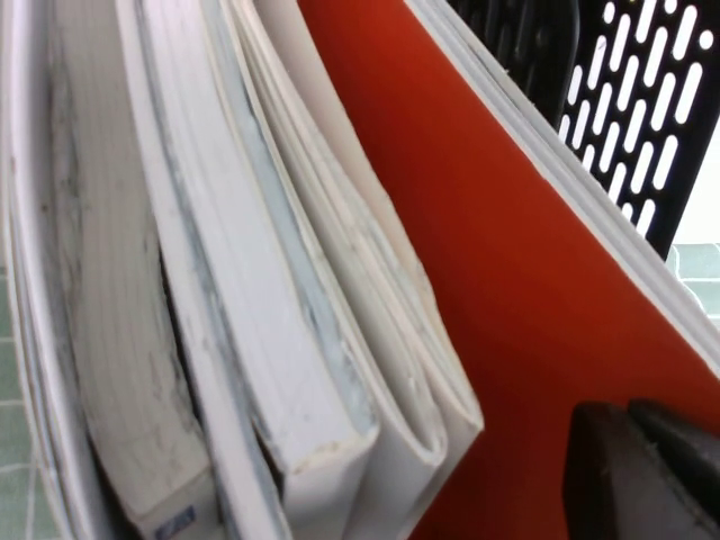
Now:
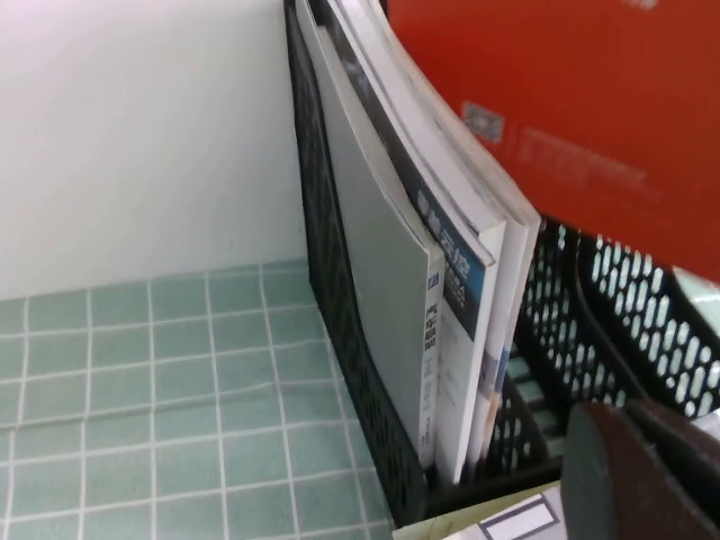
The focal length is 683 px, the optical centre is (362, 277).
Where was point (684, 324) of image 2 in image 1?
hidden
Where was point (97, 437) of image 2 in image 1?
out of view
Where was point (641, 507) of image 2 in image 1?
on the gripper
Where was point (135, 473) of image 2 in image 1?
out of view
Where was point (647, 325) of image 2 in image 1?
hidden
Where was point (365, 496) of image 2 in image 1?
out of view
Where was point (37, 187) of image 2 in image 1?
out of view
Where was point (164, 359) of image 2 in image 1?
out of view
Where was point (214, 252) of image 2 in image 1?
out of view
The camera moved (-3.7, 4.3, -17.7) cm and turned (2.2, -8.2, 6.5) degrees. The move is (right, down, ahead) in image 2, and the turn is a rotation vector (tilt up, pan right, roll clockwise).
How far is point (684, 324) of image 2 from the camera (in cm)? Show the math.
In image 1: hidden, so can't triangulate
Depth ≈ 53.9 cm
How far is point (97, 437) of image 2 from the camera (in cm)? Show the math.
In image 1: out of view, so can't triangulate
Depth ≈ 51.6 cm
